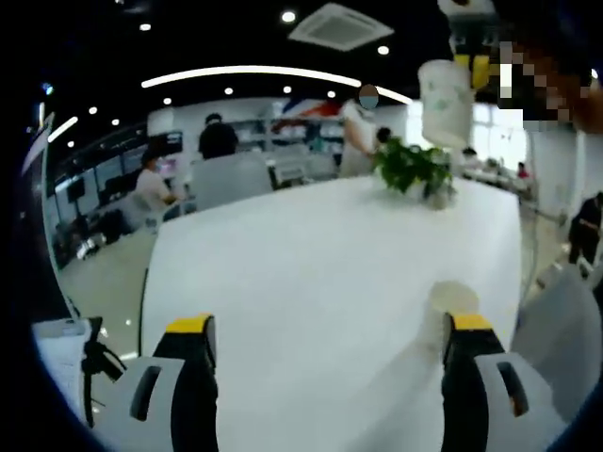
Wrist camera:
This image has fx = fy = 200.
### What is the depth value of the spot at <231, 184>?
About 1.006 m

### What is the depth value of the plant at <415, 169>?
About 0.760 m

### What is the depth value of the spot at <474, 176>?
About 2.649 m

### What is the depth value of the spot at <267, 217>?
About 0.766 m

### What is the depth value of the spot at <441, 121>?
About 0.142 m

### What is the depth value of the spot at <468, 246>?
About 0.499 m

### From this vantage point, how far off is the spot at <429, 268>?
About 0.423 m

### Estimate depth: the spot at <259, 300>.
About 0.358 m

